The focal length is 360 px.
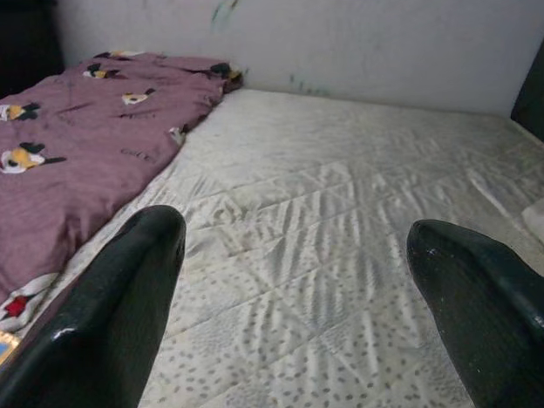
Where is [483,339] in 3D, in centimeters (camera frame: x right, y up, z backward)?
(4.1, -2.6, -6.8)

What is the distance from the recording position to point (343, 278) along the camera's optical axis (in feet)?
1.866

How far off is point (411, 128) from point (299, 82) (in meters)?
0.483

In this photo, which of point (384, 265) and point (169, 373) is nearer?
point (169, 373)

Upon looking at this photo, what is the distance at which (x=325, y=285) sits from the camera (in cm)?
55.3

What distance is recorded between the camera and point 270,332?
1.557ft

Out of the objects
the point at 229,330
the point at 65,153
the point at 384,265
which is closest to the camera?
the point at 229,330

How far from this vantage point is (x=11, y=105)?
1047 mm

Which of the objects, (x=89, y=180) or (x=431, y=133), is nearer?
(x=89, y=180)

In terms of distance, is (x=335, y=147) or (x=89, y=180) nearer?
(x=89, y=180)

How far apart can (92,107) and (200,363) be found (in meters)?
0.906

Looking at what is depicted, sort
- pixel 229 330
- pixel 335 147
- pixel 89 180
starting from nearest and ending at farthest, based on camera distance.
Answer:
1. pixel 229 330
2. pixel 89 180
3. pixel 335 147

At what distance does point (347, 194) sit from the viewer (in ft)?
2.577

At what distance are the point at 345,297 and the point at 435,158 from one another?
0.628 meters

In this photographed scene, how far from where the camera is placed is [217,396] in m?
0.400

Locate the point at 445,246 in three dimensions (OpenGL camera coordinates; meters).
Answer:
(0.041, -0.010, -0.083)

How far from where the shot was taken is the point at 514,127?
1.234m

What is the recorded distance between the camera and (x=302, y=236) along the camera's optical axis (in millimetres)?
653

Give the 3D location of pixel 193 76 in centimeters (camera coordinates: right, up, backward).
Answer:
(-28.9, 47.1, -130.2)

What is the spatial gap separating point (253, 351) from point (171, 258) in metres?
0.398

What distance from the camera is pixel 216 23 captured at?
1343 millimetres

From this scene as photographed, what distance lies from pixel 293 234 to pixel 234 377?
0.957ft

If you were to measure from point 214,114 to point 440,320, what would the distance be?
113.3 cm
